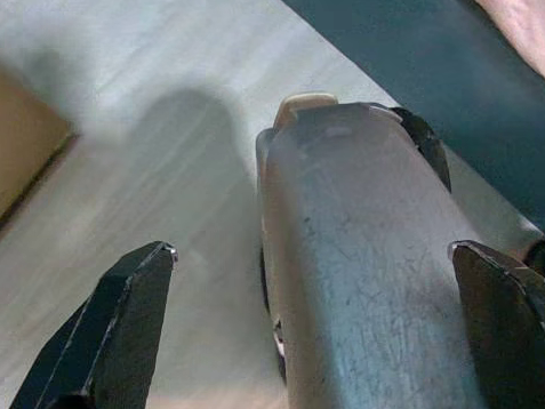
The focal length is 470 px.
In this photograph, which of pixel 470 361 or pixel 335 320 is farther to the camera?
pixel 335 320

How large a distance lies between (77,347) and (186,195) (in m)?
0.479

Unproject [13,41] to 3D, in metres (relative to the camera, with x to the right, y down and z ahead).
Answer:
(-0.299, -0.188, 0.536)

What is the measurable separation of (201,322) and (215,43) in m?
0.330

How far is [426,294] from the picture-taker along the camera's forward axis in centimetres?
11.2

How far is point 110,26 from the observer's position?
0.545 meters

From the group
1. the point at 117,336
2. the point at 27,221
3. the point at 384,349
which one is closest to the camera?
the point at 117,336

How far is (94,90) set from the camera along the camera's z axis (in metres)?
0.543

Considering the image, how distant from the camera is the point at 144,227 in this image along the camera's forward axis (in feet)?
1.773

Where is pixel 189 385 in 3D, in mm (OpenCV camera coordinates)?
(-96, 209, 529)

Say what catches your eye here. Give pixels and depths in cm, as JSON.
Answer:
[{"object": "pale floor", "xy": [119, 86], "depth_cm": 54.5}]

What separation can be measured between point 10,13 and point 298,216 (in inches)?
21.37

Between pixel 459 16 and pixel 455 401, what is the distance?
0.397 metres

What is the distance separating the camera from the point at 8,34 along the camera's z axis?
0.535 m

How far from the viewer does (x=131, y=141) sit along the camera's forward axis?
1.782ft

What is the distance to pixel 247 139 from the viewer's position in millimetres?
554

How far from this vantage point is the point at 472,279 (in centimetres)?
9.6

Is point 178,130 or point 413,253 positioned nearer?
point 413,253
